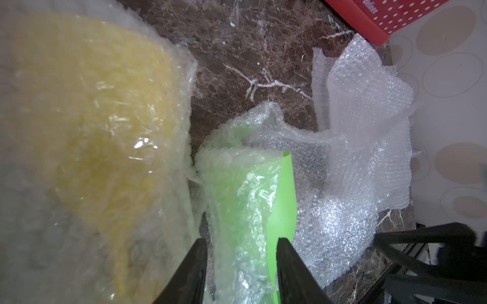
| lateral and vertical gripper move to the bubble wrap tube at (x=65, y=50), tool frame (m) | left 0.079, up 0.092 |
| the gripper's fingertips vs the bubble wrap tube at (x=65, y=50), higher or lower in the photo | lower |
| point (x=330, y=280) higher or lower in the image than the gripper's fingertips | lower |
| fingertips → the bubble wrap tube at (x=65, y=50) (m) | 0.123 |
